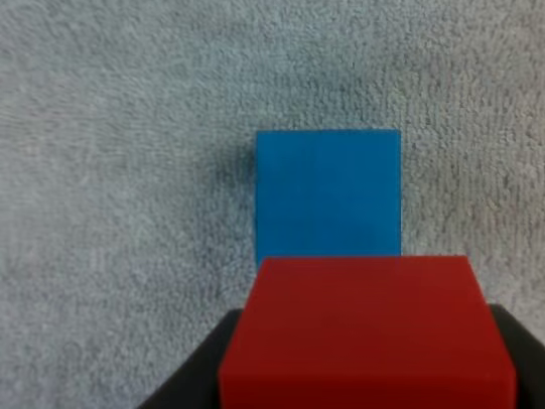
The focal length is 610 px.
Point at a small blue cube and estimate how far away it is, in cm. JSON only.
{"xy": [327, 192], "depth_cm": 17.0}
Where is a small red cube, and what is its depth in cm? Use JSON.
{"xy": [369, 329], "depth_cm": 9.2}
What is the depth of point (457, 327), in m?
0.09
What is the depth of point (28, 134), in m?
0.21
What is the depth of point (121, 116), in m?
0.21
